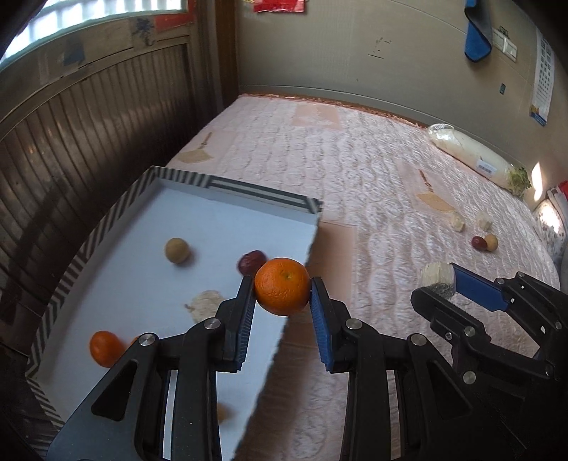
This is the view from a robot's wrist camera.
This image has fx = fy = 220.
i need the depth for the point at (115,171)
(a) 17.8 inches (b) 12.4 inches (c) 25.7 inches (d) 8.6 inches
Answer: (b)
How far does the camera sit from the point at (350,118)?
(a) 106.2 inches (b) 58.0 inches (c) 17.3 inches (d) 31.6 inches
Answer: (c)
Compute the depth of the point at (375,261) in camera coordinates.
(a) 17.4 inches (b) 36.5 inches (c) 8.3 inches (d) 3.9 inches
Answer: (c)
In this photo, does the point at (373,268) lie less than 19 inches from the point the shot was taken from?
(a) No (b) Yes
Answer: (b)
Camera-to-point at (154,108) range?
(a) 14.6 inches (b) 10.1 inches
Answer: (a)
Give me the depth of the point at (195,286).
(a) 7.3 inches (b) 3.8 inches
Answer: (a)
